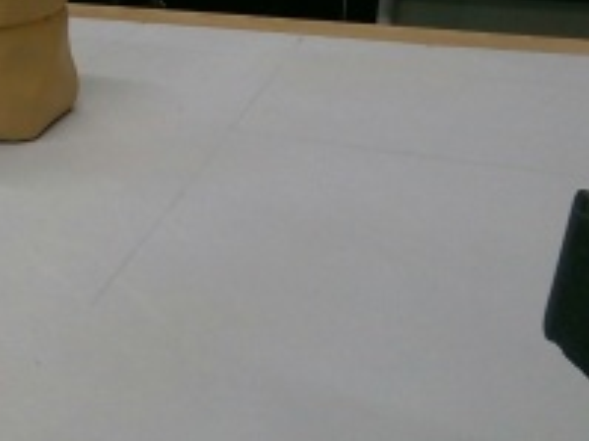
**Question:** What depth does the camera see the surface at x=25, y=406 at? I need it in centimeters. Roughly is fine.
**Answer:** 17 cm

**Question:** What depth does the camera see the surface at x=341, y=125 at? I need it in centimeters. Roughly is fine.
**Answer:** 32 cm

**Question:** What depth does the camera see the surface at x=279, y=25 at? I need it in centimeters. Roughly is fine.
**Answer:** 49 cm

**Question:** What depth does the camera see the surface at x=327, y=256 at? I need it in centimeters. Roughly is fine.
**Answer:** 23 cm

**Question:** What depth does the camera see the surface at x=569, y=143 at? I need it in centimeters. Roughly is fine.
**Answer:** 31 cm

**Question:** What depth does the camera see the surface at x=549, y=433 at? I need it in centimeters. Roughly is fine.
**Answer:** 18 cm

